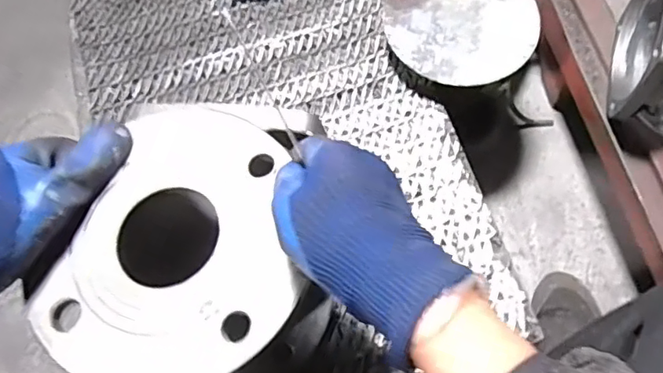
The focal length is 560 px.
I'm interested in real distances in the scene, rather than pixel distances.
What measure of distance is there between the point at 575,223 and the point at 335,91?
0.385 meters

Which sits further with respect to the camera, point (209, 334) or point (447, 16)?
point (447, 16)

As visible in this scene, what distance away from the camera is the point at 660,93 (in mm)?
564

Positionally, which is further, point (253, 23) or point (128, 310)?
point (253, 23)

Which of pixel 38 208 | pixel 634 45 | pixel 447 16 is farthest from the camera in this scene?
pixel 634 45

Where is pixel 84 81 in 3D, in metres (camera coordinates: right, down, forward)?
(-0.277, -0.121, 0.639)

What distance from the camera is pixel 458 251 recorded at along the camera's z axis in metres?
0.538

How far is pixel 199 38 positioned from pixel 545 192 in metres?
0.498

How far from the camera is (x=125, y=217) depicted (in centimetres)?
37.0

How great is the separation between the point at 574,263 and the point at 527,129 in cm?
19.5

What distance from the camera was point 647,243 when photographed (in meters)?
0.598

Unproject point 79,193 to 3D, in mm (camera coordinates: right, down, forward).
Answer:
(-154, 3, 354)

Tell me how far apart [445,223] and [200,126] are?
26.9cm

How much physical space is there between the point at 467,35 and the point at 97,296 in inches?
16.81

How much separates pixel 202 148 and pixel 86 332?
130 millimetres

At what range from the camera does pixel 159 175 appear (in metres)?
0.376

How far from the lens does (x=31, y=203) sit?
1.092ft

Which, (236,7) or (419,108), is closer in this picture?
(419,108)

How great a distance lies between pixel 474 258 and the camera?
532 millimetres

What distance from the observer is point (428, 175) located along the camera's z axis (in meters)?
0.574

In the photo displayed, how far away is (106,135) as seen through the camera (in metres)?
0.377

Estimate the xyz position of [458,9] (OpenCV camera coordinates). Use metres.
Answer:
(0.139, -0.194, 0.587)

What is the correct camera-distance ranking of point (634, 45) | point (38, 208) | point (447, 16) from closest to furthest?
point (38, 208) < point (447, 16) < point (634, 45)
